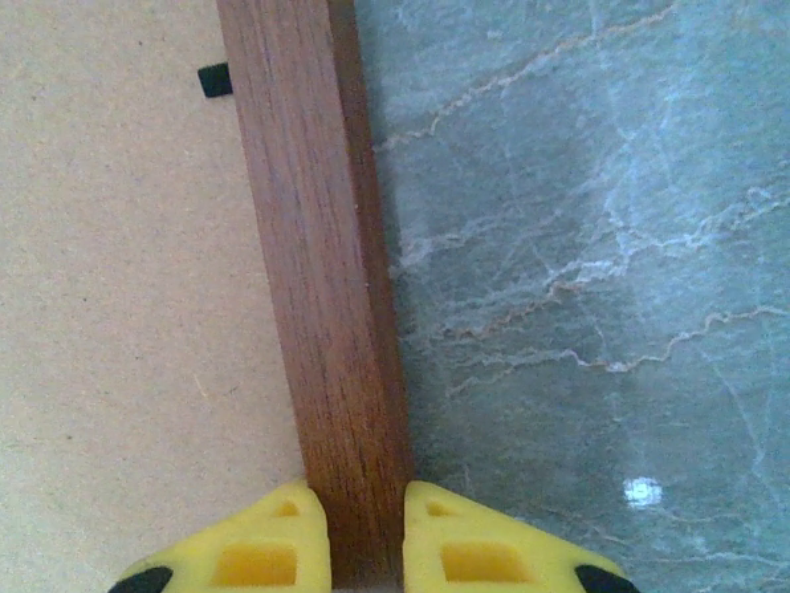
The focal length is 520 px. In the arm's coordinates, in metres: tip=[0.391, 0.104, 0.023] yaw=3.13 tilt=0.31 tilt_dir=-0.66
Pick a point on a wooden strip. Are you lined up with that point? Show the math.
Wooden strip: pixel (293, 52)
Where the gripper would land: (373, 509)
Gap right in the picture ≈ -0.008 m
Gap up in the picture ≈ 0.074 m
Picture right, in the arm's axes = (cos(yaw), sin(yaw)) = (cos(3.13), sin(3.13)) = (-1.000, 0.012)
Picture up, in the arm's axes = (-sin(yaw), cos(yaw)) = (-0.012, -1.000)
Move = gap right × picture right + gap up × picture up = -0.008 × (-1.000, 0.012) + 0.074 × (-0.012, -1.000) = (0.007, -0.074) m
Target = tip + move = (0.391, 0.104) + (0.007, -0.074) = (0.398, 0.030) m
Length of the move = √(0.007² + (-0.074)²) = 0.074 m
Lined up (within 0.02 m)? 0.074 ≥ 0.02, so no
